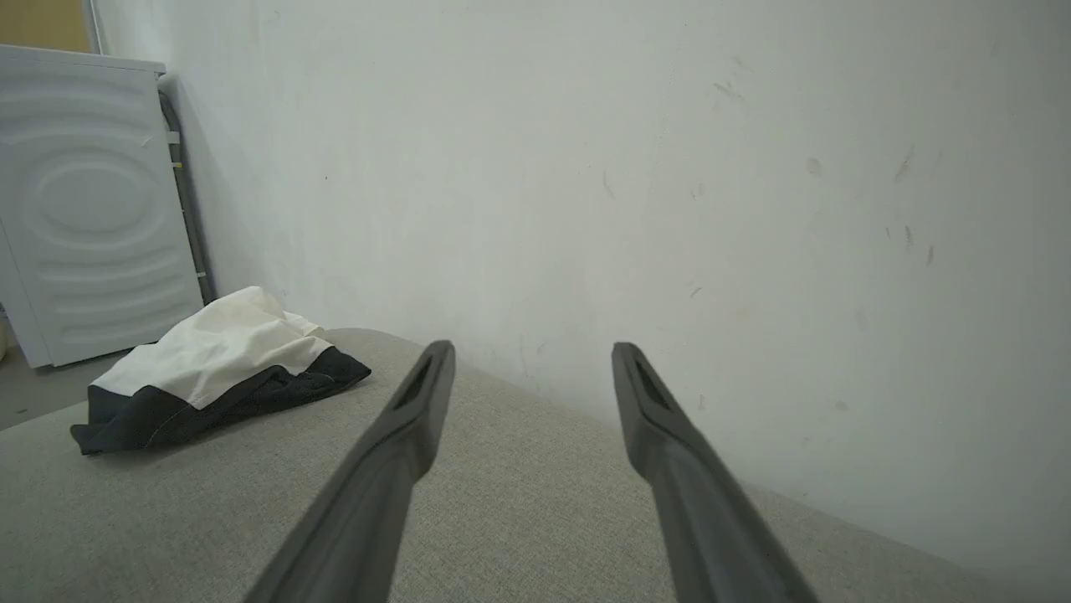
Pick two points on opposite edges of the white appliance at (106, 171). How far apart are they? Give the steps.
True size ≈ 88.6 cm
Edge pixels: (106, 56), (106, 354)
Size in pixels = 354 - 56 = 298 px
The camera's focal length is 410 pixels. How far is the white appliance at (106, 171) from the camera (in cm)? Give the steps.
Distance from the camera = focal length * true size / size in pixels = 410 * 88.6 / 298 = 121.9 cm
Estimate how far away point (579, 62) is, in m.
0.457
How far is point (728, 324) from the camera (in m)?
0.423
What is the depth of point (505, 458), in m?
0.337
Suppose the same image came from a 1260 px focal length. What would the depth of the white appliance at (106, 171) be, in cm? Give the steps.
Distance from the camera = focal length * true size / size in pixels = 1260 * 88.6 / 298 = 374.6 cm
